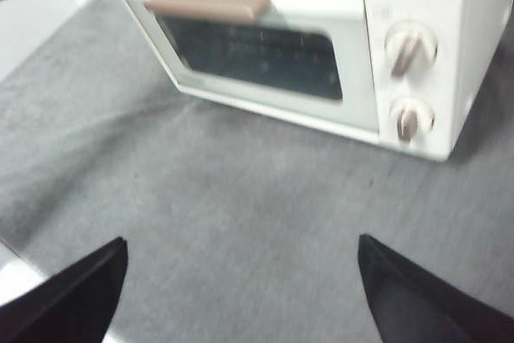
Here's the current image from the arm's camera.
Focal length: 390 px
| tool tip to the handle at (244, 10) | 24.9 centimeters. |
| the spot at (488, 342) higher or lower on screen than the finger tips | Lower. |
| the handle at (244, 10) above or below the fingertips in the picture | Above. |
